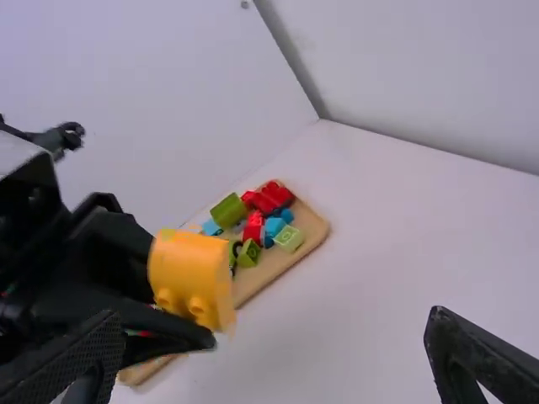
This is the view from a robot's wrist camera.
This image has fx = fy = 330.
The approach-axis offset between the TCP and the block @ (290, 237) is 13.4in.
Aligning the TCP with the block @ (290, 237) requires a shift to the right.
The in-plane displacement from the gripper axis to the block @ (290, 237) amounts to 1.1in right and 7.0in down.
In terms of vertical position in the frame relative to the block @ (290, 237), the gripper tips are further down.
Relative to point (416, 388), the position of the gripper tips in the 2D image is higher.
